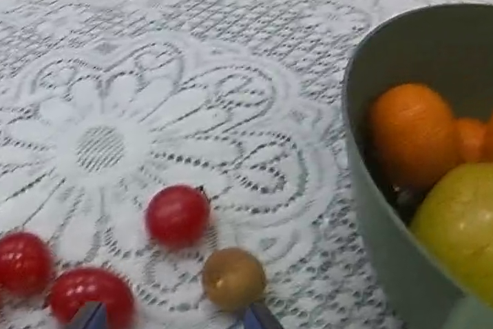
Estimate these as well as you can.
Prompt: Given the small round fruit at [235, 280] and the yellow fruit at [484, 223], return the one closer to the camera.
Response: The yellow fruit is closer.

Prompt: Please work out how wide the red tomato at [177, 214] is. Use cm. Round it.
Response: That'd be about 3cm.

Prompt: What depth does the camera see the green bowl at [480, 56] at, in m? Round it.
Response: Maybe 0.23m.

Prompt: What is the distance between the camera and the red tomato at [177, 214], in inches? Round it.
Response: Around 9in.

